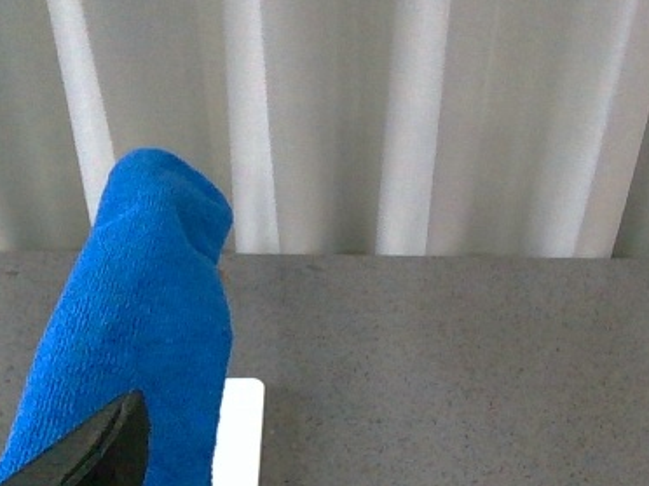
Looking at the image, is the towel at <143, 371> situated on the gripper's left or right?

left

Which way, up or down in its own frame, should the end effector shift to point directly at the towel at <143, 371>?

down

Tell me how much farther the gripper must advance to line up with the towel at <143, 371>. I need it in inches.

3.0

